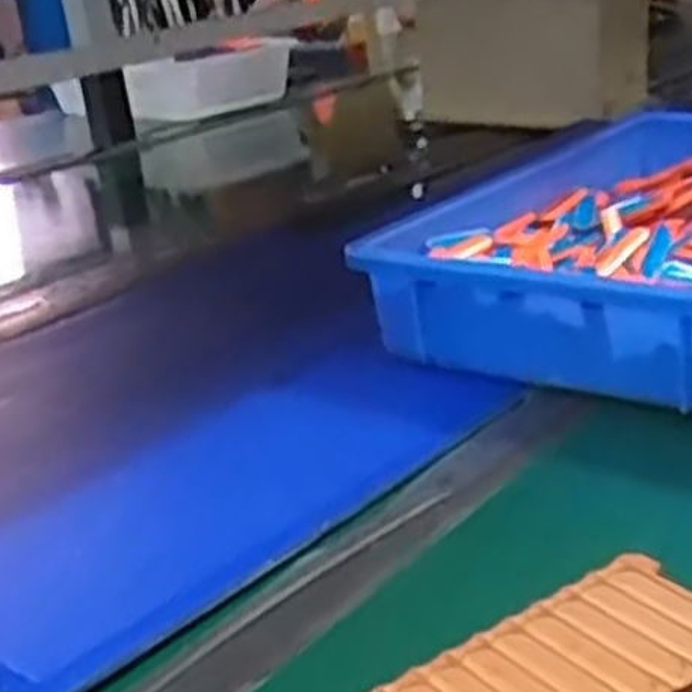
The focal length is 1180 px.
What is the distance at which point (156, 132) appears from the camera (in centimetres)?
165.8

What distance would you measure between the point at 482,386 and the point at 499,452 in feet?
0.315

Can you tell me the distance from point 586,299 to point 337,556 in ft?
0.687

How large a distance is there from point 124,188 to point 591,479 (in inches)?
44.95

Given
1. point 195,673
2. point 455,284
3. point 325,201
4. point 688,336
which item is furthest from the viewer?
point 325,201

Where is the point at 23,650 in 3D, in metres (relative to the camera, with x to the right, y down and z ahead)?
(-0.135, 0.128, 0.503)

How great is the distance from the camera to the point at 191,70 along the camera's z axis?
63.35 inches

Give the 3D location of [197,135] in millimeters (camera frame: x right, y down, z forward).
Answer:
(-207, -296, 1692)

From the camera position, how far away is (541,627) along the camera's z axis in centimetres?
45.4

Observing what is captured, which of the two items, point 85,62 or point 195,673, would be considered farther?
point 85,62

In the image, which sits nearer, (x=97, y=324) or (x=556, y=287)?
(x=556, y=287)

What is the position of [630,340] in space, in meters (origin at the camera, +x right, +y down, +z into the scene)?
(0.156, -0.003, 0.634)

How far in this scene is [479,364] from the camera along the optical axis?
2.337ft

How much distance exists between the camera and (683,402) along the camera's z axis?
24.91 inches

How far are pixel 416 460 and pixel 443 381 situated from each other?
0.094 metres

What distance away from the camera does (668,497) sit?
55.9 cm

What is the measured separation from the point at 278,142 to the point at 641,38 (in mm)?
615

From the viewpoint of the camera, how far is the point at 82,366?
808 mm

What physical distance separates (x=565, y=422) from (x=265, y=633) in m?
0.232

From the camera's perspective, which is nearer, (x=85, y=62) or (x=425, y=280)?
(x=425, y=280)

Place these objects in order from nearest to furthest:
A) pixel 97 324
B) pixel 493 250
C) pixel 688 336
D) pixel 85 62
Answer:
pixel 688 336
pixel 493 250
pixel 97 324
pixel 85 62

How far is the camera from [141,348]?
2.761 feet

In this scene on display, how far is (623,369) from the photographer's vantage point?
649 millimetres
